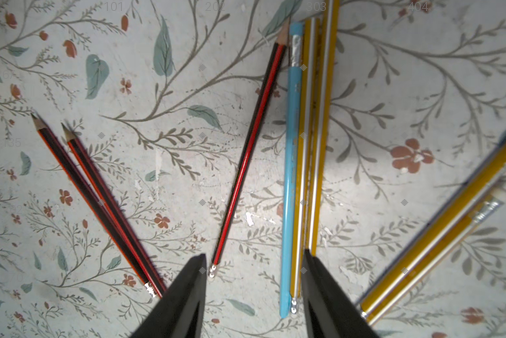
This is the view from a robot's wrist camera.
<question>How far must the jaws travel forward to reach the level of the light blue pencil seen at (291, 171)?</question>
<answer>~50 mm</answer>
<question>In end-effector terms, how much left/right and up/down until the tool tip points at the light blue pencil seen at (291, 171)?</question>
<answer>20 mm right, 13 mm up</answer>
